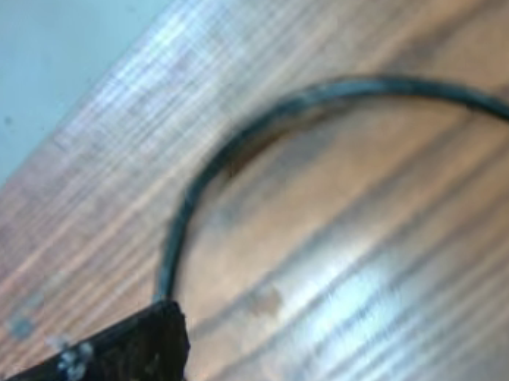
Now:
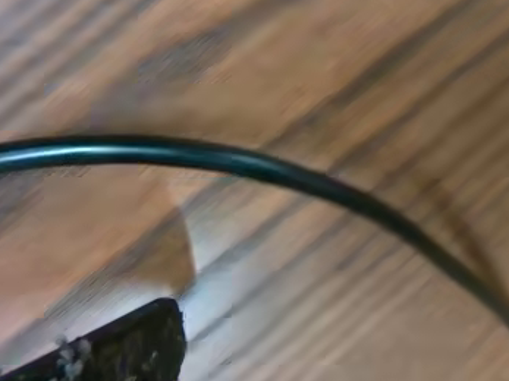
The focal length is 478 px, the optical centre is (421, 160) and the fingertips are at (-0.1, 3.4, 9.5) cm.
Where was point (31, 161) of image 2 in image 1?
[340, 93]
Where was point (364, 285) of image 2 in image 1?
out of view
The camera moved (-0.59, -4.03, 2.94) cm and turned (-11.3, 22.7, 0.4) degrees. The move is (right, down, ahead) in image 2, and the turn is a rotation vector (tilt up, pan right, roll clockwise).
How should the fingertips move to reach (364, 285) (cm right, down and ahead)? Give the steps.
Match in image 1: out of view, so can't triangulate
Depth: about 12.8 cm
Right of the camera = (x - centre x) * depth / focal length = (364 - 421) * 12.8 / 478 = -1.5 cm
Down from the camera = (y - centre y) * depth / focal length = (285 - 160) * 12.8 / 478 = 3.3 cm
Offset = (right, down, depth) - fingertips = (-1.5, 3.3, 12.8) - (-0.1, 3.4, 9.5) = (-1.4, -0.1, 3.3) cm
Between the fingers? no
